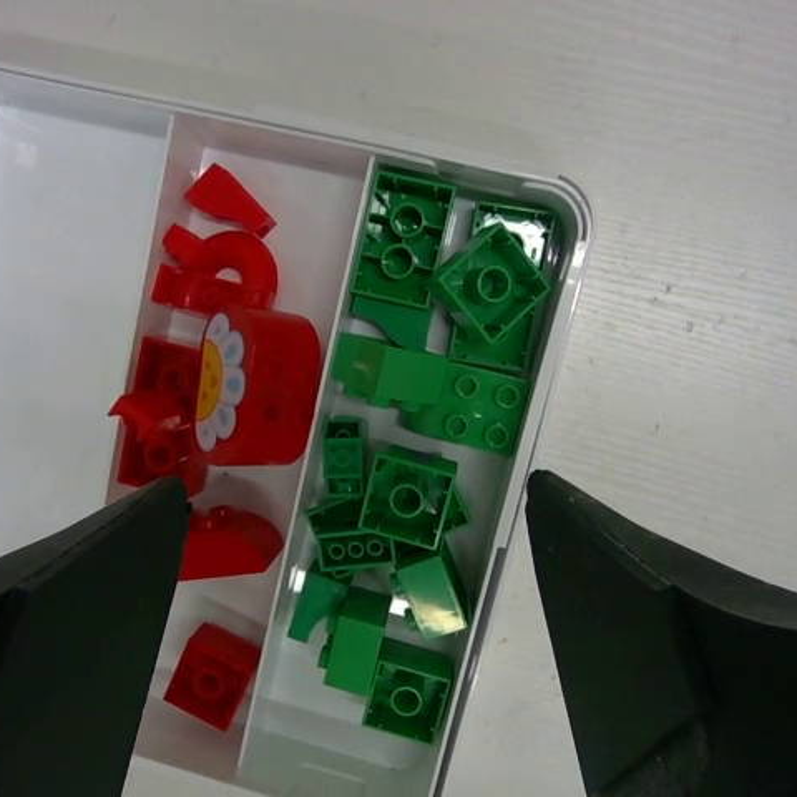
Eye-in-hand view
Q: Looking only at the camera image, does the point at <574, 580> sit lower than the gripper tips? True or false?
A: true
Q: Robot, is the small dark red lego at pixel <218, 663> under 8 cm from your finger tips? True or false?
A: false
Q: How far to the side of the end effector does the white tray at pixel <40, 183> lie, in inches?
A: 5.7 in left
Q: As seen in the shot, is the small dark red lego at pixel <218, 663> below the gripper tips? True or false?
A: true
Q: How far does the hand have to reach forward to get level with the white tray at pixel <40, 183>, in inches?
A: 7.2 in
